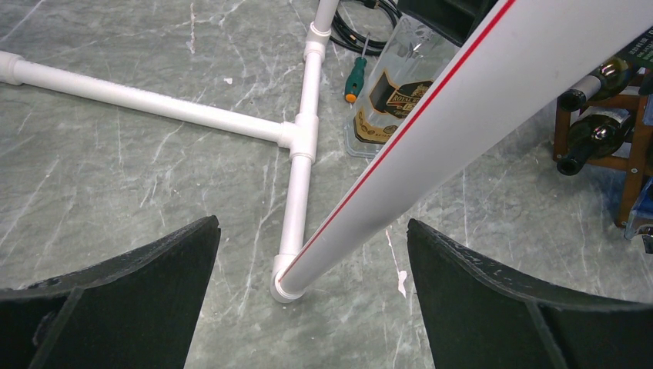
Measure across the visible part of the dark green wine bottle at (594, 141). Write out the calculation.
Real size ~ 6.9 cm
Opposite edges: (574, 122), (607, 154)
Size in the image = sqrt((607 - 574)**2 + (154 - 122)**2) = 46 px
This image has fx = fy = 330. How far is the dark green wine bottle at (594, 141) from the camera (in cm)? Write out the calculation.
Distance from the camera = focal length * real size / size in the image = 330 * 6.9 / 46 = 49.5 cm
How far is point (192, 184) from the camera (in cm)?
39.1
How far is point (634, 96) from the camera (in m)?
0.482
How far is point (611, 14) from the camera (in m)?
0.059
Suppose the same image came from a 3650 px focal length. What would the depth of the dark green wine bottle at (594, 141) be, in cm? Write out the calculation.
Distance from the camera = focal length * real size / size in the image = 3650 * 6.9 / 46 = 547.5 cm
